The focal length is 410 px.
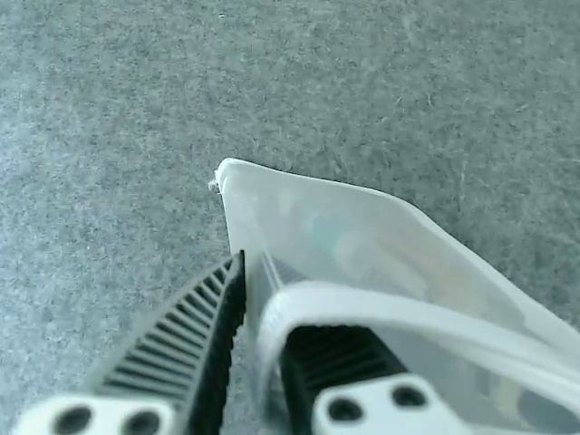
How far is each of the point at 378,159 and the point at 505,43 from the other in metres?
0.137

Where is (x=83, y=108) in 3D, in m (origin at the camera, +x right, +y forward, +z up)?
(-0.142, 0.282, 0.078)

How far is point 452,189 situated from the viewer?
284mm

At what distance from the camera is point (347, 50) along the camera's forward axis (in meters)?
0.301

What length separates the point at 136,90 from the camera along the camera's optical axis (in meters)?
0.287

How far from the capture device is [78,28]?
0.294 metres

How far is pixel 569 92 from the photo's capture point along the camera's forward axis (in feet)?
0.996

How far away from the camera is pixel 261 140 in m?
0.284

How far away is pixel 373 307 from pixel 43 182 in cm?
25.2

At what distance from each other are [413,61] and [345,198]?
12.1 cm

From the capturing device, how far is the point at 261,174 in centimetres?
27.2

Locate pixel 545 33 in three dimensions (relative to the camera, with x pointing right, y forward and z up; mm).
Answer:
(195, 312, 144)

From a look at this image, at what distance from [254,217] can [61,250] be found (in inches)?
4.98

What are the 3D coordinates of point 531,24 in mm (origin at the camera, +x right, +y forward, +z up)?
(185, 313, 151)

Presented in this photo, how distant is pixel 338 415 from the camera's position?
7.4cm

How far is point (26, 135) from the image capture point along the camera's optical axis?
276 millimetres

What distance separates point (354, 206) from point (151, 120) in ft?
0.496

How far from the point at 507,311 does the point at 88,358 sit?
0.262m
